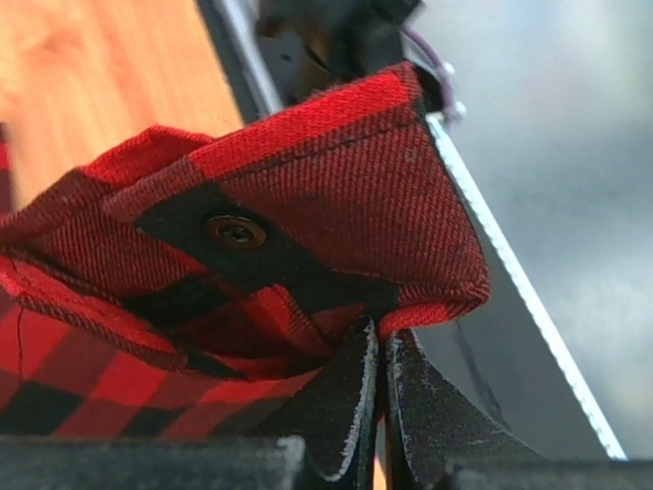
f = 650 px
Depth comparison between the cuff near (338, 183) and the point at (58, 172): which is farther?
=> the point at (58, 172)
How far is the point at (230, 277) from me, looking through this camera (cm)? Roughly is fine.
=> ~13 centimetres
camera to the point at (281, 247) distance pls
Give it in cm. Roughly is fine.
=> ~12 centimetres
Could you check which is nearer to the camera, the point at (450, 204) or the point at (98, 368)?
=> the point at (450, 204)
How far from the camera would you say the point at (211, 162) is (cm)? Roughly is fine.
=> ~11 centimetres
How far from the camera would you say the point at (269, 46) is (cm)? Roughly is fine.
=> ~53 centimetres
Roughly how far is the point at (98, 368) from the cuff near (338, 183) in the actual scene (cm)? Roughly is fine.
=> ~30 centimetres
